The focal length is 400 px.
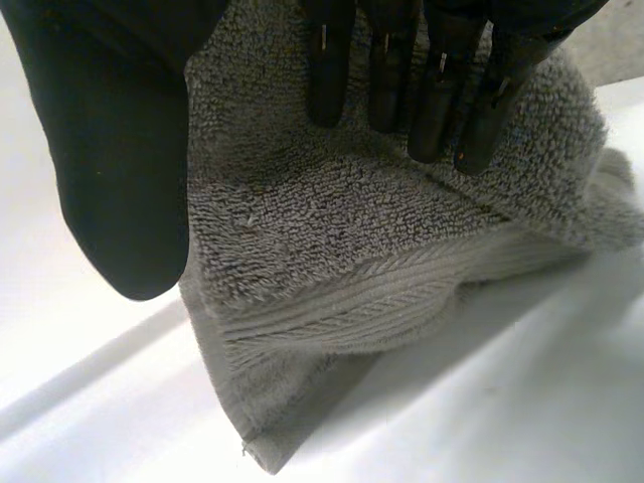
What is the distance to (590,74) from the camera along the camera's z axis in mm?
606

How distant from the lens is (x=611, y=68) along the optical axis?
583 millimetres

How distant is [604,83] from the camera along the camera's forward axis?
1.956 feet

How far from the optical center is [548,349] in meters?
0.234
